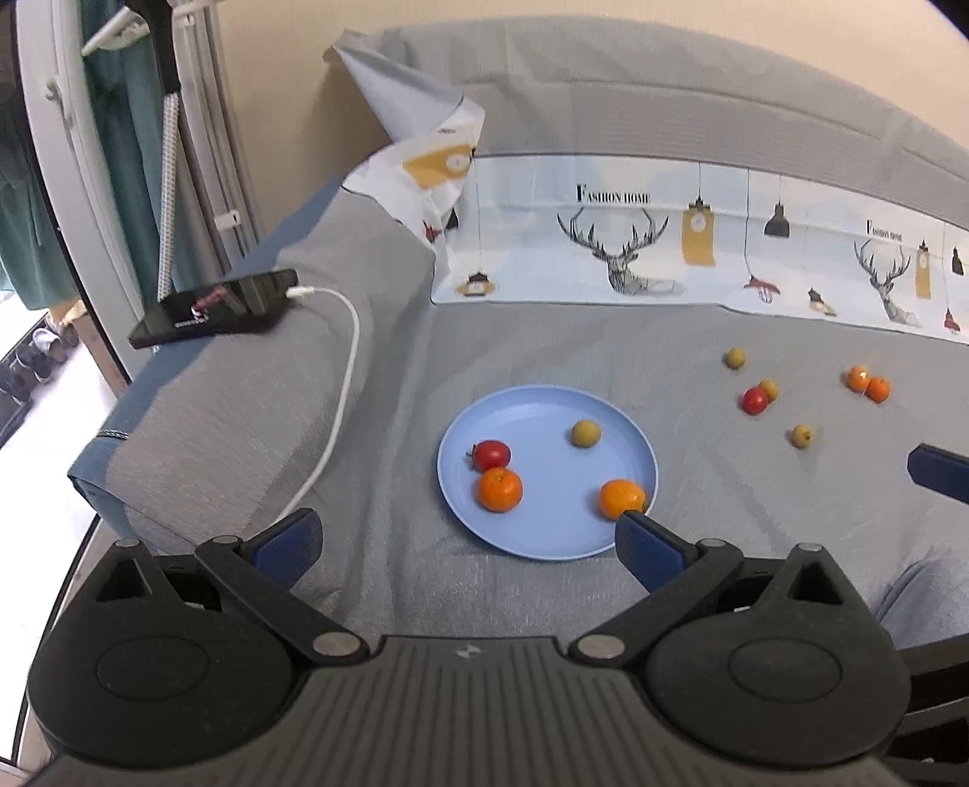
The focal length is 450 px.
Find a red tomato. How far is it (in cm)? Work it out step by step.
Position in the image: (491, 456)
Opposite edges: (471, 459), (510, 450)
Apparent size = √((510 - 471)² + (459 - 450)²) = 40 px
True size ≈ 3.5 cm
Distance = focal length · true size / apparent size = 450 · 3.5 / 40 = 39.4 cm
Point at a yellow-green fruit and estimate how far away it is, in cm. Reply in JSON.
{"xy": [585, 433], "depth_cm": 42.0}
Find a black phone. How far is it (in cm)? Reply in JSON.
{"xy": [212, 309], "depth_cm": 32.2}
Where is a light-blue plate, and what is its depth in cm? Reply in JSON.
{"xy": [544, 479], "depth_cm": 40.3}
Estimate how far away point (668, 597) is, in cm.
7.2
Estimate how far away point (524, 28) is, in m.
0.529
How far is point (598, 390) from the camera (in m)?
0.494
